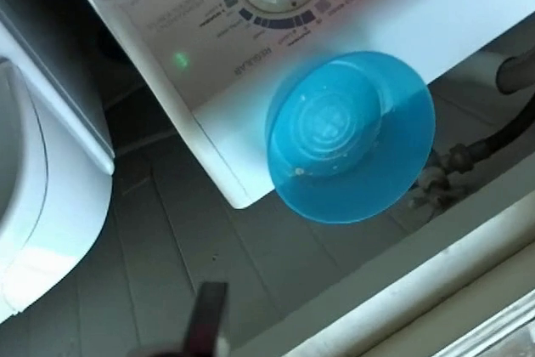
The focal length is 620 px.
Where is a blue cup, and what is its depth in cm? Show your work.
Pixel: (352, 110)
Edges: (272, 177), (430, 98)
Apparent size = √((430 - 272)² + (177 - 98)²) = 177 px
Actual size ≈ 12.0 cm
Depth = focal length · actual size / apparent size = 620 · 12.0 / 177 = 42.0 cm
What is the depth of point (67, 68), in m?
0.635
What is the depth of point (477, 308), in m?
0.557
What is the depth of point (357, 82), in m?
0.431
